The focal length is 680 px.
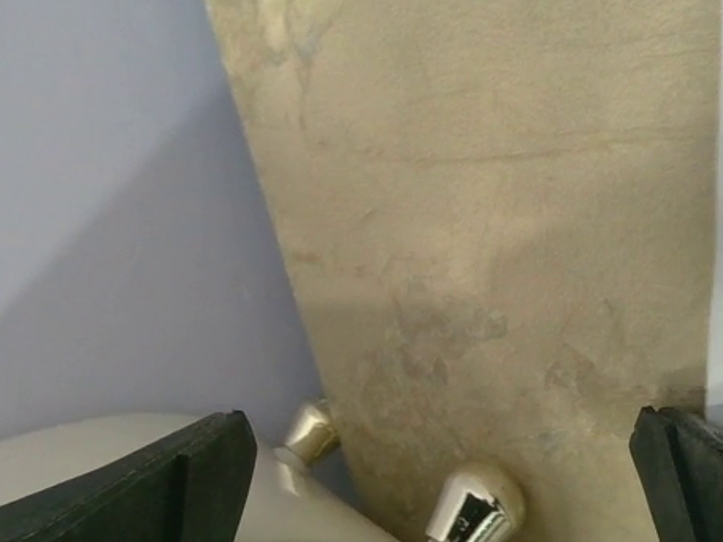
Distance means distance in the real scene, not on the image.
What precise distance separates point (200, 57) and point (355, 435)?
0.17 meters

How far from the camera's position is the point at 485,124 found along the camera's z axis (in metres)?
0.16

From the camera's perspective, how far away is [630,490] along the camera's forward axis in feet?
0.51

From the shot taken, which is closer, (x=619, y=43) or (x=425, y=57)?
(x=619, y=43)

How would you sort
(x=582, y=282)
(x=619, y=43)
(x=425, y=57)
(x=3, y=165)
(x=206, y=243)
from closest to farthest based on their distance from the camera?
(x=619, y=43) → (x=582, y=282) → (x=425, y=57) → (x=3, y=165) → (x=206, y=243)

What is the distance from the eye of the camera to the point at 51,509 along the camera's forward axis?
9.4 centimetres

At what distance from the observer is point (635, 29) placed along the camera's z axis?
0.12 metres

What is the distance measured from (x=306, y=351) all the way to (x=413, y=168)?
0.509ft

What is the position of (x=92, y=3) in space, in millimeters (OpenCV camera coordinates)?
(-103, -104, 295)

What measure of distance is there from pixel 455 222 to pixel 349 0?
0.07 metres

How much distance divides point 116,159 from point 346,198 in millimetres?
121

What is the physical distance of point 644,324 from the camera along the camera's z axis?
0.452 ft

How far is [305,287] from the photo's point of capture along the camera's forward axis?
275mm

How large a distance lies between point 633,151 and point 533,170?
2.8 centimetres

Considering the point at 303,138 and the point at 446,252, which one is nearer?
the point at 446,252

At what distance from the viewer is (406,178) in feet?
0.64

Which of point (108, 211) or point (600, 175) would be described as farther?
point (108, 211)

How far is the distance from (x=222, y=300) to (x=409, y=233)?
14.3cm

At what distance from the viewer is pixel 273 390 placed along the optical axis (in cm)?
32.8

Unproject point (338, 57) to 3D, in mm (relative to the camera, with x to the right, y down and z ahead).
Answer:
(-6, -62, 206)

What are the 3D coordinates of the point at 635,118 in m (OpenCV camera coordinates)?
(0.053, -0.030, 0.126)

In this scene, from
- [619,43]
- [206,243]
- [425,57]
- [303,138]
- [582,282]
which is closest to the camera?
[619,43]

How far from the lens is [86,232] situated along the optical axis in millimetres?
297
